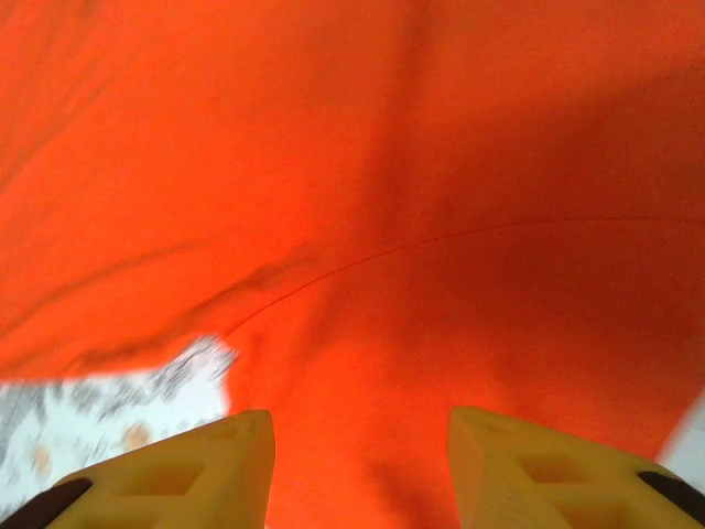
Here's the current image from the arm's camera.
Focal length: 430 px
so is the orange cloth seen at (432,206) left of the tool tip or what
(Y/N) N
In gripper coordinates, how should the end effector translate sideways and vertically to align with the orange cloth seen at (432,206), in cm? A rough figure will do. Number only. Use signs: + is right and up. [3, 2]
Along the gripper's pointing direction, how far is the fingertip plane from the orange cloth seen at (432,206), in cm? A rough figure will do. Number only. 9
